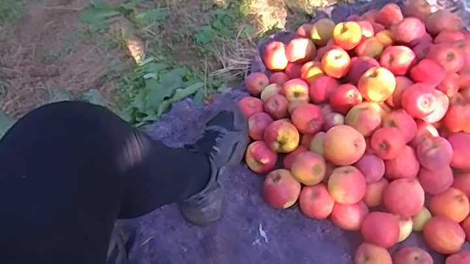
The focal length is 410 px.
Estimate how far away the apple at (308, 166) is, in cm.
90.1
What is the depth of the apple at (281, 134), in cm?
96.3
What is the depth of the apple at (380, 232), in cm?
84.6
